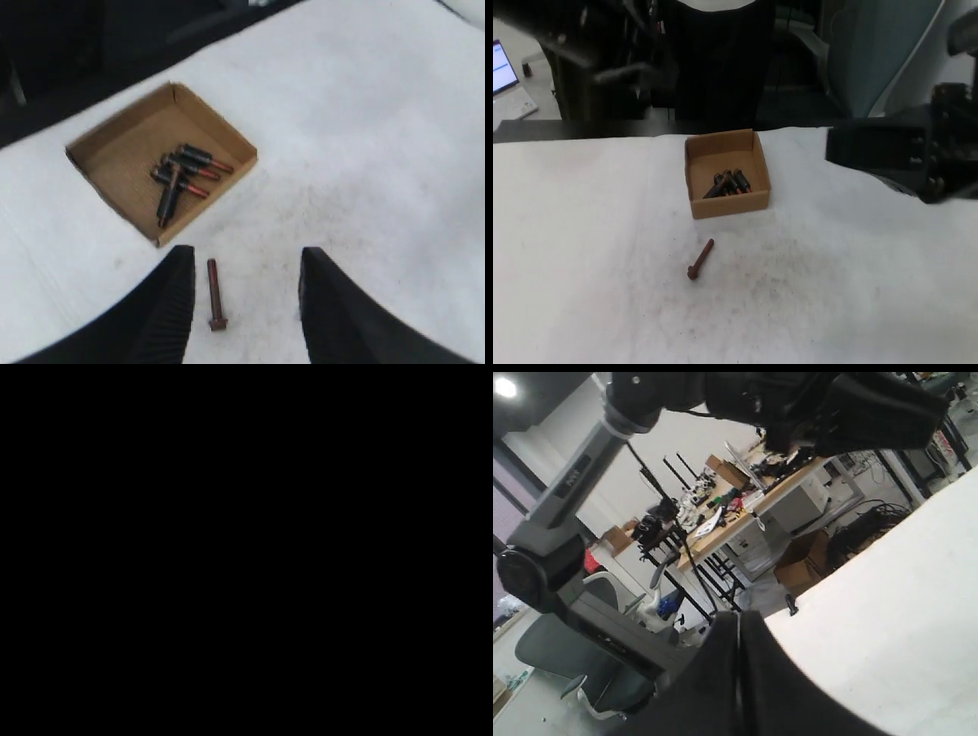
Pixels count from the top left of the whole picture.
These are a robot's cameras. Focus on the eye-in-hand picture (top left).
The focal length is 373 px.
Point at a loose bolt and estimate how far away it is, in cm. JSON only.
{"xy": [214, 294], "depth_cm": 38.7}
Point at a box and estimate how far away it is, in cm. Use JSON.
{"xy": [126, 155], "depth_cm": 45.1}
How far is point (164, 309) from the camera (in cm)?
8.0
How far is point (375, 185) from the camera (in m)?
0.49
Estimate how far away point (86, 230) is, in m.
0.40
